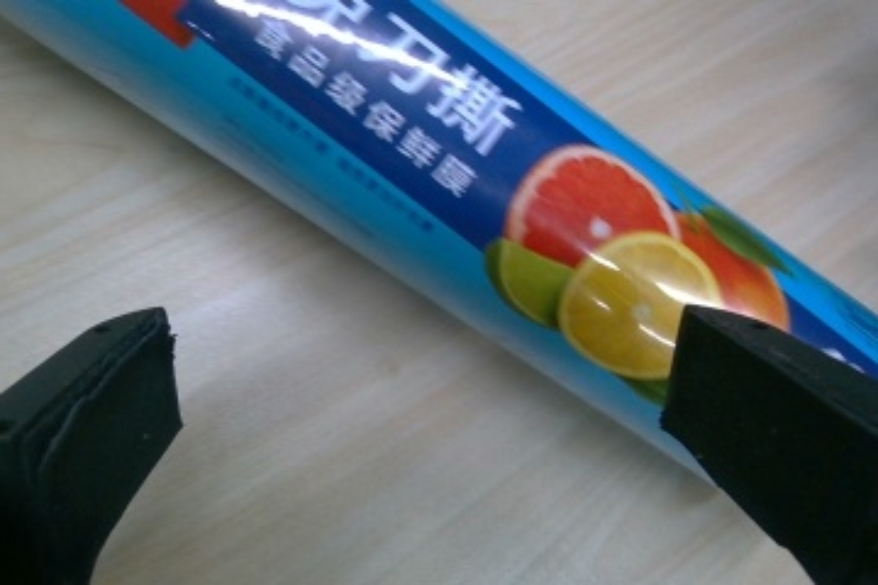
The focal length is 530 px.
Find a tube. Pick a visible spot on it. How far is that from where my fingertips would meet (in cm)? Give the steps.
Where the fingertips would meet: pixel (413, 327), depth ≈ 11.4 cm
Tube: pixel (352, 98), depth ≈ 11.2 cm
Forward = object depth - fingertip depth = 11.2 - 11.4 = -0.2 cm
Right of the fingertips ≈ -1.3 cm
Down from the fingertips ≈ -4.8 cm
Straight-line distance = sqrt(forward^2 + right^2 + down^2) = sqrt((-0.2)^2 + (-1.3)^2 + (-4.8)^2) = 5.0 cm
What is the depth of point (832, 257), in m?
0.206
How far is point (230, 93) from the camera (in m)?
0.115
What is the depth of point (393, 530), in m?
0.134
